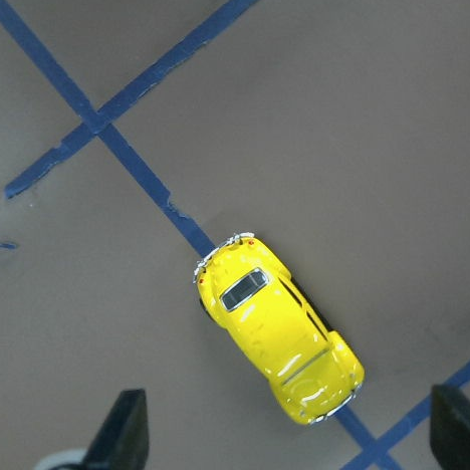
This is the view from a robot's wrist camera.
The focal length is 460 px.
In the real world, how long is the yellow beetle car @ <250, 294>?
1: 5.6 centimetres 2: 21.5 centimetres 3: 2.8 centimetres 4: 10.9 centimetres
4
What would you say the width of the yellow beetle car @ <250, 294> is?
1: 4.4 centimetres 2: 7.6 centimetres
1
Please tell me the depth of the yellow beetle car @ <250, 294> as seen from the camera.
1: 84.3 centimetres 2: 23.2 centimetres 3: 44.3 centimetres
2
